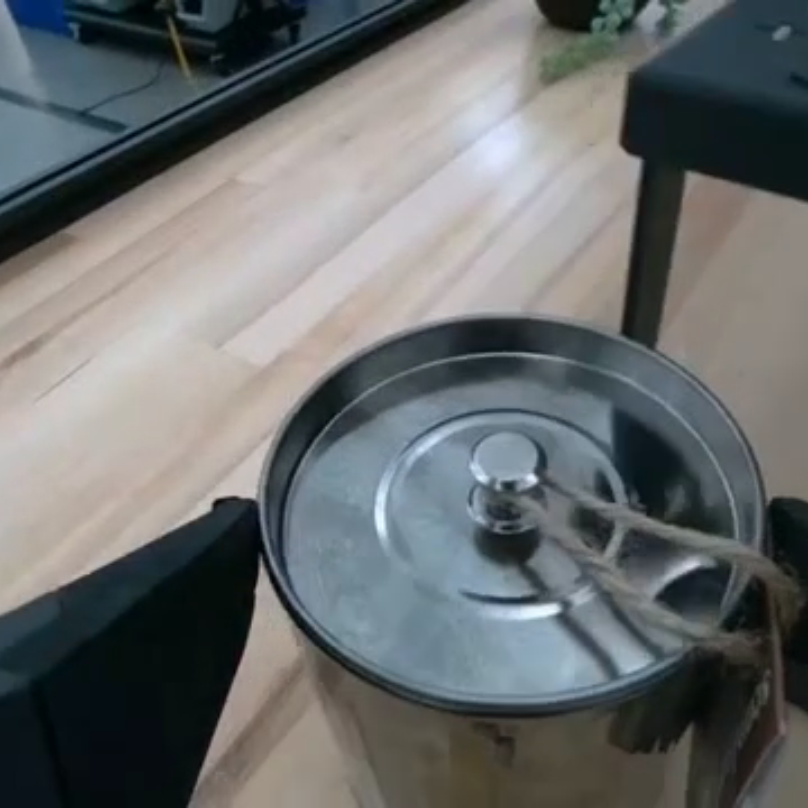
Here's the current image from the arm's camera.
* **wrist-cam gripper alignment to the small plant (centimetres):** 7.6 right and 11.7 up
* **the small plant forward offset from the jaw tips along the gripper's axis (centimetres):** 42.2
